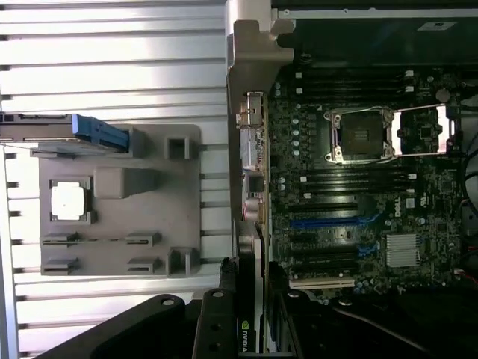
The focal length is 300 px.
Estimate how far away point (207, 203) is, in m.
0.415
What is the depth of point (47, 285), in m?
0.411
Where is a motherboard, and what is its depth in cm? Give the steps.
Pixel: (364, 141)
Edges: (364, 69), (364, 292)
Size in the image = 292 - 69 = 223 px
Actual size ≈ 30.2 cm
Distance = focal length × actual size / size in the image = 300 × 30.2 / 223 = 40.6 cm
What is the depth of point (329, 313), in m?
0.095
